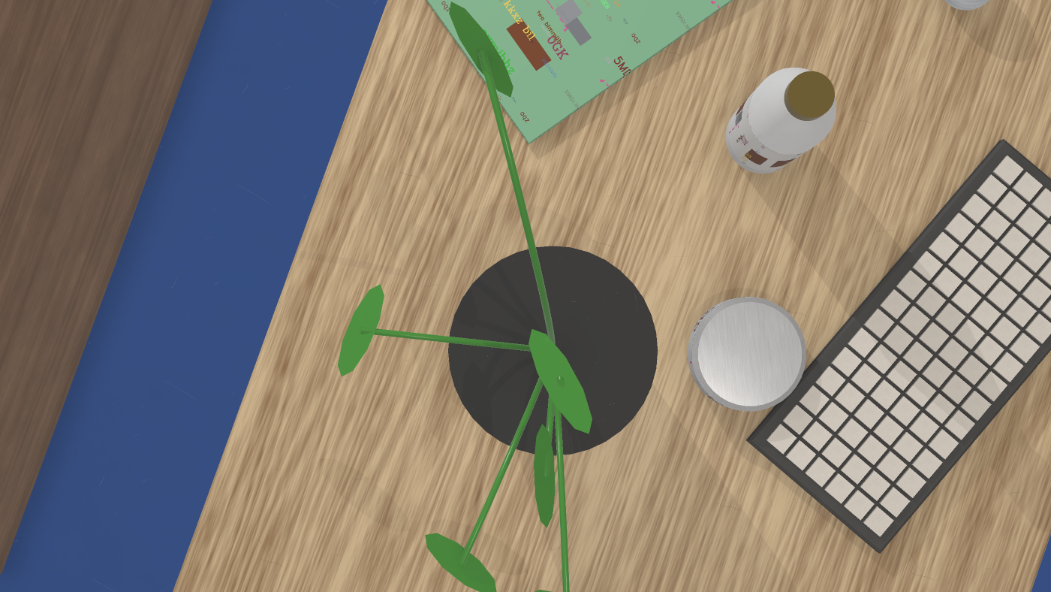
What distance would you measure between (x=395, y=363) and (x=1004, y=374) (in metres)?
0.460

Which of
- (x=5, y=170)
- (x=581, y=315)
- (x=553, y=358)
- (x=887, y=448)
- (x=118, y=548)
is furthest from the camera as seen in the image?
(x=118, y=548)

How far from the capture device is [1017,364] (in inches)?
41.00

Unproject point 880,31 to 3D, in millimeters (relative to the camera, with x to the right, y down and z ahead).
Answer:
(274, -204, 1067)

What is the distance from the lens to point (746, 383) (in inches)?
40.27

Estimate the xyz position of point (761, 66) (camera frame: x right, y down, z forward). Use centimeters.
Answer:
(18.2, -17.7, 106.6)

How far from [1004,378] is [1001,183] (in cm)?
14.7

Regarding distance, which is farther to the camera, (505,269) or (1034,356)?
(1034,356)

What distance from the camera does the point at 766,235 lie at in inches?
41.80

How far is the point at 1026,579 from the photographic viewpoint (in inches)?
41.45

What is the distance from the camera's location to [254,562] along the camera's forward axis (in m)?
1.053

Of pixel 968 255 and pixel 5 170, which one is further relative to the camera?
pixel 5 170

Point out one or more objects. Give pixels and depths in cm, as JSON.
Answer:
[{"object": "can", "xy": [747, 354], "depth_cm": 102.4}, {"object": "bottle", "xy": [781, 119], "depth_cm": 91.3}]

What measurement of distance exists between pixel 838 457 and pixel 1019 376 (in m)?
0.150

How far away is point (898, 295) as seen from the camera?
41.07 inches

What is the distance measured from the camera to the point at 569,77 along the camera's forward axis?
1.056m

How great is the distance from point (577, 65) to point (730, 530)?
1.221 ft

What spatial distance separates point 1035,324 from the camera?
1043 millimetres
